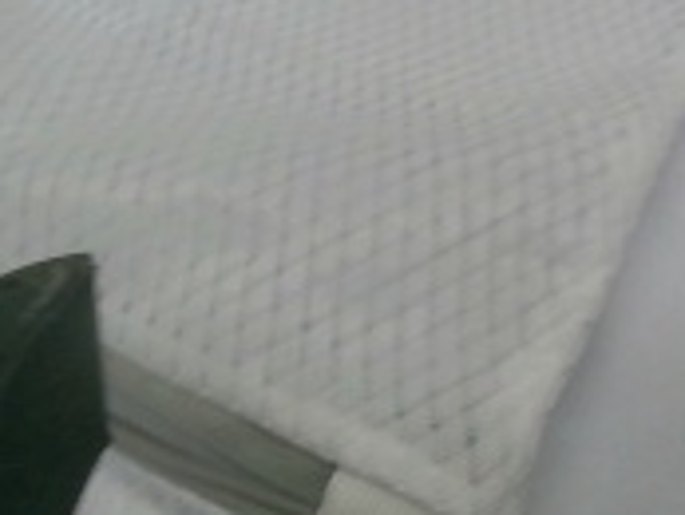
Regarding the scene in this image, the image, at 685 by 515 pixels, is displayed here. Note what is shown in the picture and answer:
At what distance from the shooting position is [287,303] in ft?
0.607

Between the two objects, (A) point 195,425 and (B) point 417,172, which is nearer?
(A) point 195,425

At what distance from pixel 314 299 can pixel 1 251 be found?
0.073m

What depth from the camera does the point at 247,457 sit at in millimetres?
164

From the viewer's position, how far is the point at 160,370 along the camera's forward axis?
0.175m

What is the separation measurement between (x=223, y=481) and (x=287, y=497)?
0.042 feet

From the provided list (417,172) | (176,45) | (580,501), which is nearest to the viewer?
(580,501)

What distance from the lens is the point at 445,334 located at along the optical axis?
178 mm

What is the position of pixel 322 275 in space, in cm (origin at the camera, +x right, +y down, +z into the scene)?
(-0.4, 0.4, 19.0)

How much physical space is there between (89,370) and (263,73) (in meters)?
0.159

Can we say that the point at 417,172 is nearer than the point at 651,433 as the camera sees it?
No

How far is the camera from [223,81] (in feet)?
0.790

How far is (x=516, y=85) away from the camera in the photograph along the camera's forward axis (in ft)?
0.759

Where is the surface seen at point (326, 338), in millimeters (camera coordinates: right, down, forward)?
(-3, 17, 178)

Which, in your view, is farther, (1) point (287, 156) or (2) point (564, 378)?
(1) point (287, 156)

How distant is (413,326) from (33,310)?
10.5cm

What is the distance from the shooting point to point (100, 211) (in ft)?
0.674

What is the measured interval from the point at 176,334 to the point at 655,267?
10.5 cm

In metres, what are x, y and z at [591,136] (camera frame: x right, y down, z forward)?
(0.063, -0.030, 0.216)

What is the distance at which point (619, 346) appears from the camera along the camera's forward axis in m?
0.176

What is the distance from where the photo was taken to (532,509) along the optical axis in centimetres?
15.5

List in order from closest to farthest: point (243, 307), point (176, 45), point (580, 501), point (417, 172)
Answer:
point (580, 501) < point (243, 307) < point (417, 172) < point (176, 45)
